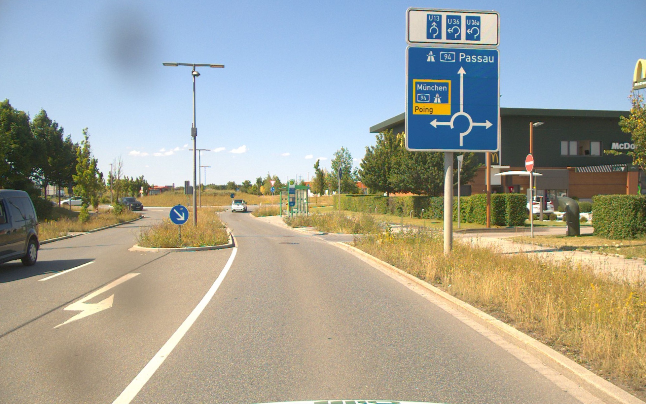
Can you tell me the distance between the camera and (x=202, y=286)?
975 cm

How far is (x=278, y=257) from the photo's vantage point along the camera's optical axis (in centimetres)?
1490

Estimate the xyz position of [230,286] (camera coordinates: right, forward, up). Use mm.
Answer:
(-1760, 9780, -1507)

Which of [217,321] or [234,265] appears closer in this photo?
[217,321]

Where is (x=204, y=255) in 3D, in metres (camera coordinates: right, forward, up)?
(-3.47, 15.17, -1.52)

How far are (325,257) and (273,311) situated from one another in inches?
298

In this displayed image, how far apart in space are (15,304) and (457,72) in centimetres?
1103

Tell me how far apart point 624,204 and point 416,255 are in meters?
9.80

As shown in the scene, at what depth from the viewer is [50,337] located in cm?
612

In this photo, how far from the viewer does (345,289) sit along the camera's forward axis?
9569 millimetres

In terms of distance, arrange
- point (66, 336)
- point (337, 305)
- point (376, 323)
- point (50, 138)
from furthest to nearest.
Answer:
point (50, 138), point (337, 305), point (376, 323), point (66, 336)

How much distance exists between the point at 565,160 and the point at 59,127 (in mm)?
50185

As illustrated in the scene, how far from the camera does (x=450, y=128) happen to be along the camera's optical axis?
14.1 meters

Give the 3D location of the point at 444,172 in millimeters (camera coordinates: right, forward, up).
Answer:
(7235, 33895, 1542)

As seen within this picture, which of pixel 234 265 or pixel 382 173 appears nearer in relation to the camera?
pixel 234 265

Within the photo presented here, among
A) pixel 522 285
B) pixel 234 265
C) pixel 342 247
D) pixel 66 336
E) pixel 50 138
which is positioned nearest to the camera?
pixel 66 336

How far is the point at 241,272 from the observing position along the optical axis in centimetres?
1168

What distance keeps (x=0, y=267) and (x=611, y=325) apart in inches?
450

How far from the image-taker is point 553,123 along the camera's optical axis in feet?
178

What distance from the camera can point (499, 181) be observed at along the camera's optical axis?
53.2 meters

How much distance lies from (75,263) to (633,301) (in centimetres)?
1236

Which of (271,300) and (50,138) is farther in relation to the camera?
(50,138)

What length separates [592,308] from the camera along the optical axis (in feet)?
22.5
